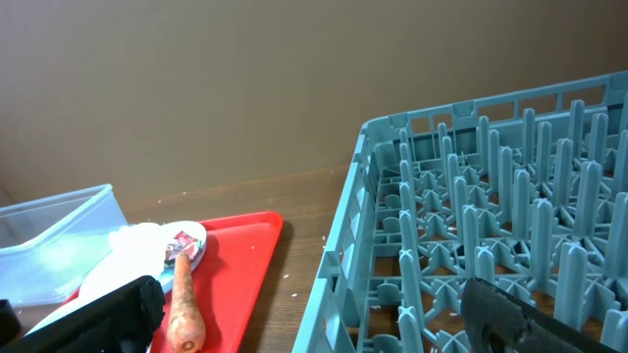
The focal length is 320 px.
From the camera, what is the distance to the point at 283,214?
52.7cm

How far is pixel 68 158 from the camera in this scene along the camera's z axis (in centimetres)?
75.2

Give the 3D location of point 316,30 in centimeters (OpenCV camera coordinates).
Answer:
(0.9, -24.2, 53.0)

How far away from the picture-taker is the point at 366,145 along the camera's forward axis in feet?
1.509

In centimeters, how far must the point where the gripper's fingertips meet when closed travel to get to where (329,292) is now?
13.6

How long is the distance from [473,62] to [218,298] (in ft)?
1.690

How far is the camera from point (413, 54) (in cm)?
52.1

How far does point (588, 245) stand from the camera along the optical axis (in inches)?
11.52

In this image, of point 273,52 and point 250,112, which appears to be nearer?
point 273,52

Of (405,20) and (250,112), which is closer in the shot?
(405,20)

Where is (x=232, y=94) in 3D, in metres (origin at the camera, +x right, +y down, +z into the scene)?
(-0.151, -0.155, 0.607)

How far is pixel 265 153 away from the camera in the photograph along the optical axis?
653 millimetres

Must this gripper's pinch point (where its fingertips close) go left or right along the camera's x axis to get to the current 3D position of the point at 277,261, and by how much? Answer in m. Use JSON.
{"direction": "left", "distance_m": 0.044}

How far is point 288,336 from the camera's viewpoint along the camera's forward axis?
31.1 cm

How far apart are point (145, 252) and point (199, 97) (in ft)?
1.028

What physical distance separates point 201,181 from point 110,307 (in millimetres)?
673

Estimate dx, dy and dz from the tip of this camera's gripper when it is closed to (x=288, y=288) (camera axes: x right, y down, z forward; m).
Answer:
(-0.025, 0.097, 0.275)

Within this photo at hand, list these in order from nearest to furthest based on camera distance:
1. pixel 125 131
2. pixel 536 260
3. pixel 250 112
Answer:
pixel 536 260, pixel 250 112, pixel 125 131

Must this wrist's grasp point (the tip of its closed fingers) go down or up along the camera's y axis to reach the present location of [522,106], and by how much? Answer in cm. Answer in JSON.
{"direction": "up", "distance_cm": 13.7}

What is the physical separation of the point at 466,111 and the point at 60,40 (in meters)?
0.757

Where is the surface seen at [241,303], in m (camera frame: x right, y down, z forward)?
(-0.080, 0.148, 0.366)

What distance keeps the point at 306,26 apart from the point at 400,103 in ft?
0.680

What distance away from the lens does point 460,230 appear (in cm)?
33.4

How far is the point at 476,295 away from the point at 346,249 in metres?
0.196

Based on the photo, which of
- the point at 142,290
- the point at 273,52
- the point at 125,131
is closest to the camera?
the point at 142,290

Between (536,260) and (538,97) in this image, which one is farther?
(538,97)

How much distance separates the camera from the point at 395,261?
14.21 inches
